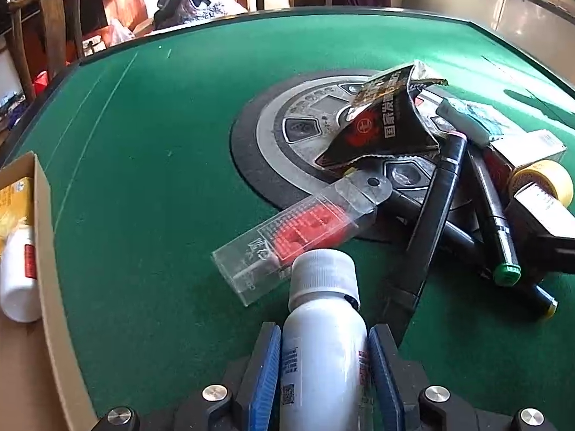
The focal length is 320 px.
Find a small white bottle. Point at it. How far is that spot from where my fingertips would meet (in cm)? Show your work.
Where the fingertips would meet: at (322, 342), depth ≈ 13.1 cm
Small white bottle: at (326, 394), depth ≈ 9.6 cm
Forward = object depth - fingertip depth = 9.6 - 13.1 = -3.5 cm
Right of the fingertips ≈ 0.1 cm
Down from the fingertips ≈ 0.8 cm
Total distance = sqrt(forward^2 + right^2 + down^2) = sqrt((-3.5)^2 + 0.1^2 + 0.8^2) = 3.6 cm
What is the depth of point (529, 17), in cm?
96.0
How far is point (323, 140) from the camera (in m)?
0.229
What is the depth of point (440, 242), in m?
0.168
